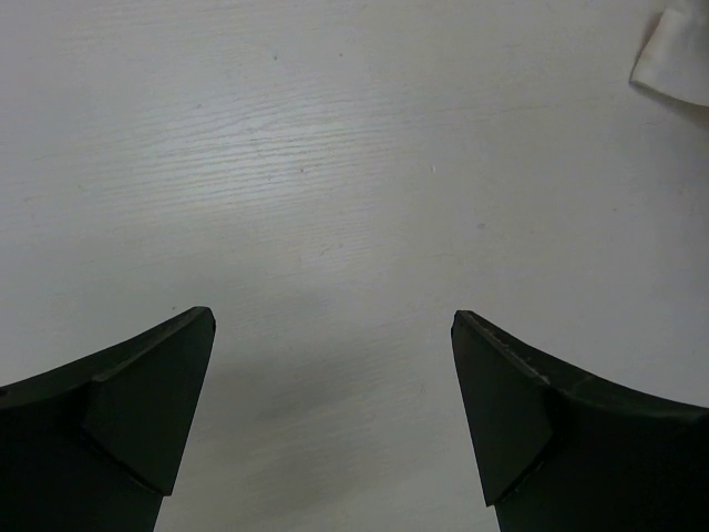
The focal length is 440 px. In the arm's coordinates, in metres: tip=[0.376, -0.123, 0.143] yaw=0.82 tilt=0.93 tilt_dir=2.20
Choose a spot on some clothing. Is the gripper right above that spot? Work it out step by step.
Clothing: at (675, 57)
Where the gripper would land: (287, 301)
Offset right in the image ~ 0.296 m
Offset up in the image ~ 0.187 m
Image right, in the arm's axes = (cos(yaw), sin(yaw)) = (cos(0.82), sin(0.82)) = (0.682, 0.731)
Image up, in the arm's axes = (-sin(yaw), cos(yaw)) = (-0.731, 0.682)
Move = offset right * image right + offset up * image up = 0.296 * (0.682, 0.731) + 0.187 * (-0.731, 0.682) = (0.065, 0.344) m
Target = tip + move = (0.376, -0.123) + (0.065, 0.344) = (0.441, 0.221) m
Length of the move = sqrt(0.065**2 + 0.344**2) = 0.350 m
Lined up (within 0.02 m)? 0.350 >= 0.02, so no
